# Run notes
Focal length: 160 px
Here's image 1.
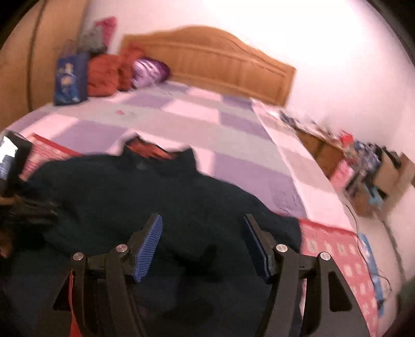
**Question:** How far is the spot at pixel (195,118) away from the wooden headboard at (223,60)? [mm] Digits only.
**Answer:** 1078

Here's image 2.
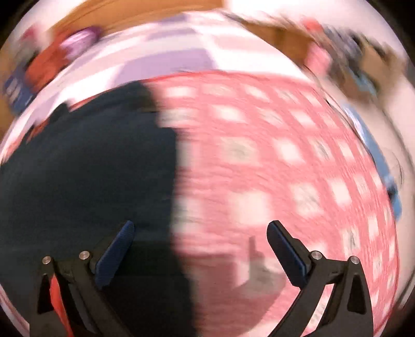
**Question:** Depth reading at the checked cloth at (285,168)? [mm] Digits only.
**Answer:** 196

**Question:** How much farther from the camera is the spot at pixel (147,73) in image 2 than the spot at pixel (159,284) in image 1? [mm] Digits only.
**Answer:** 183

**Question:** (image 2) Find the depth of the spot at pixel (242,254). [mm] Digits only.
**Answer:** 144

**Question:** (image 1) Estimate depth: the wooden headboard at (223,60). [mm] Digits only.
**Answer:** 1327

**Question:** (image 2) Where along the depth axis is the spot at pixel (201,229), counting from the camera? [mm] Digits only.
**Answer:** 156

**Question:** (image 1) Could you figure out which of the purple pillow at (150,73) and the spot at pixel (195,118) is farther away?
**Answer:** purple pillow at (150,73)

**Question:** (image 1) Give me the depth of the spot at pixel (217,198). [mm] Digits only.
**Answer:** 303

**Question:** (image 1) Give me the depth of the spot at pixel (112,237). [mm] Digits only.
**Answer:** 209

